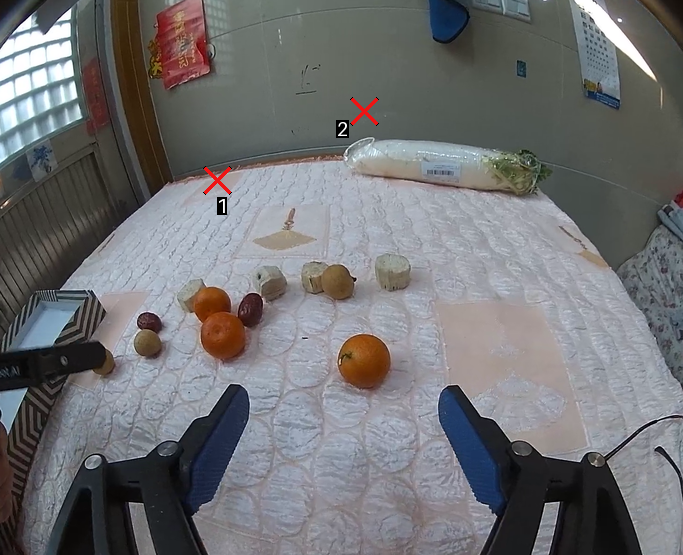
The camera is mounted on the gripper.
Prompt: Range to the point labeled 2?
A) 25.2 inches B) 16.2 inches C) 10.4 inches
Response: A

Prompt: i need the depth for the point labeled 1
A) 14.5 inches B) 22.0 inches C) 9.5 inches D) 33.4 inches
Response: B

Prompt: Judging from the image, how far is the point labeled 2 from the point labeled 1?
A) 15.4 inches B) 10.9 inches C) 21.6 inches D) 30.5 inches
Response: A

